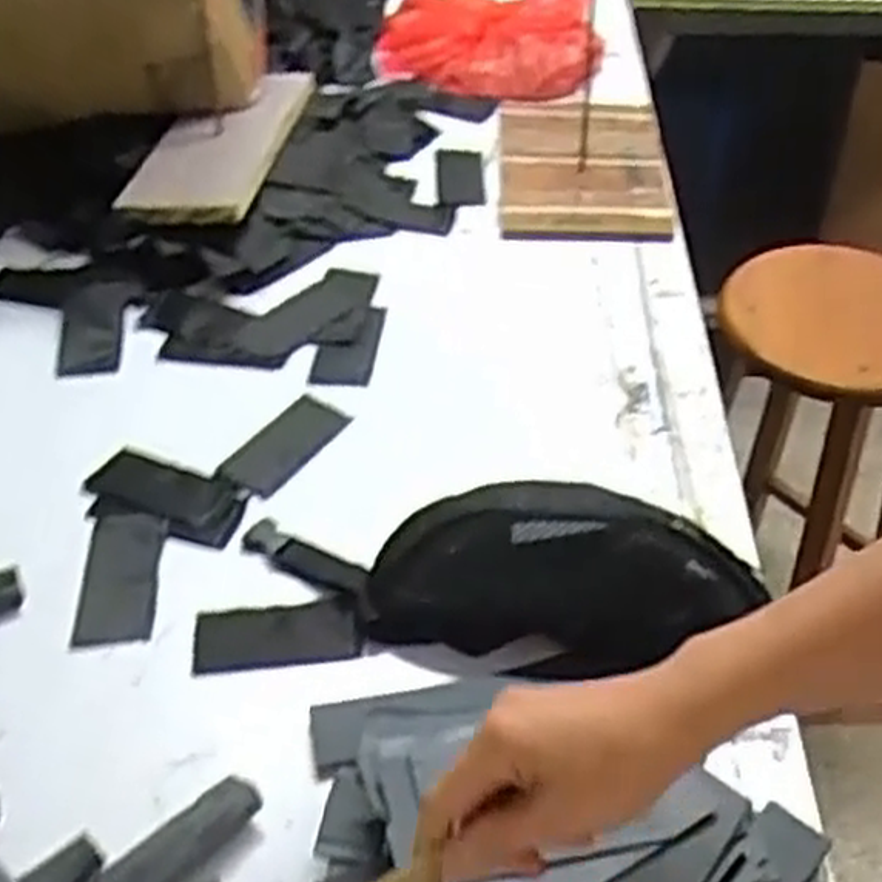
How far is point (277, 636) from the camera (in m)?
0.833
